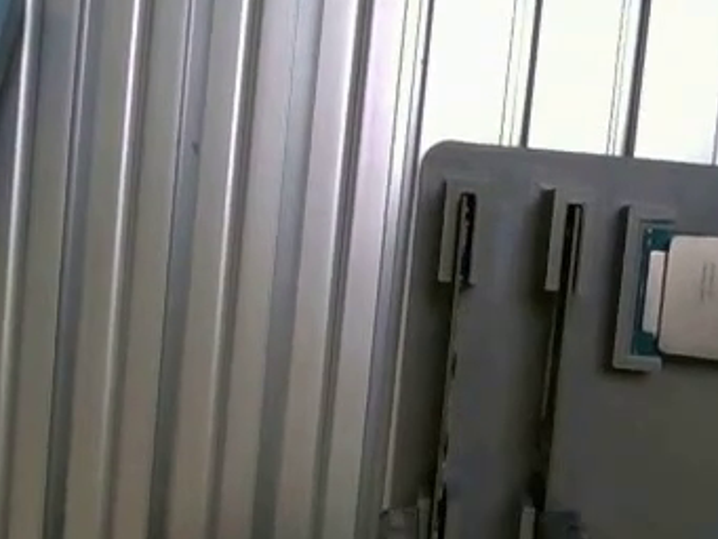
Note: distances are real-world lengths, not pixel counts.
Measure the spot at pixel x=245, y=112 to the spot at pixel x=483, y=476, straight line.
=> about 0.161 m
how far between the spot at pixel x=241, y=264 and the spot at pixel x=158, y=409
=> about 0.063 m
What's the range from the camera to the spot at pixel x=241, y=264?
=> about 0.312 m
From this vantage point, how far off is the spot at pixel x=483, y=476?
=> about 0.300 m
Estimate the real-world distance between the spot at pixel x=664, y=441 and the spot at pixel x=266, y=87.
=> about 0.196 m
